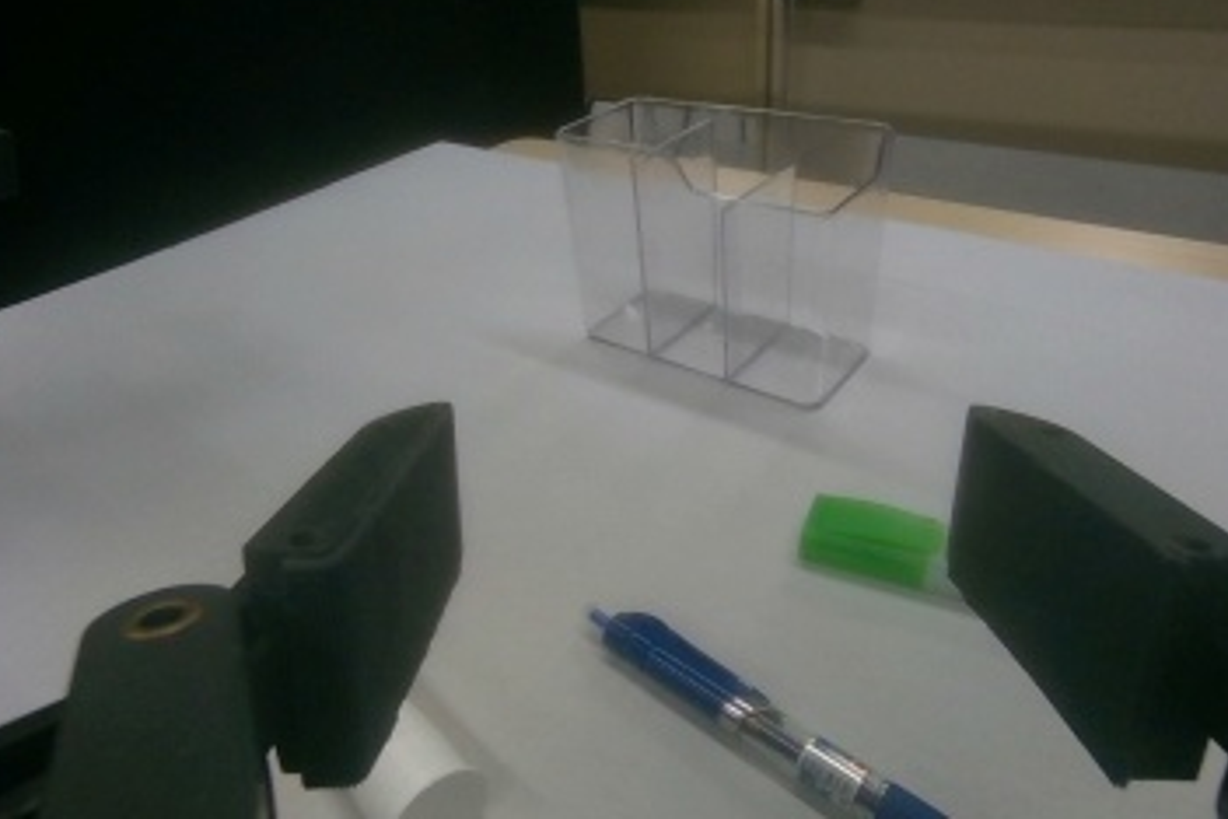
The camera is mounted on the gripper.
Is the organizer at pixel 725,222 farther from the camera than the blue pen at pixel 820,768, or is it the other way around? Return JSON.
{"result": "organizer"}
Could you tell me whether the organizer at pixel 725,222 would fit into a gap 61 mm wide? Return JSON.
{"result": false}
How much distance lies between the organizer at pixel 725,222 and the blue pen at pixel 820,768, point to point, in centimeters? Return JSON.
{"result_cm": 19.0}
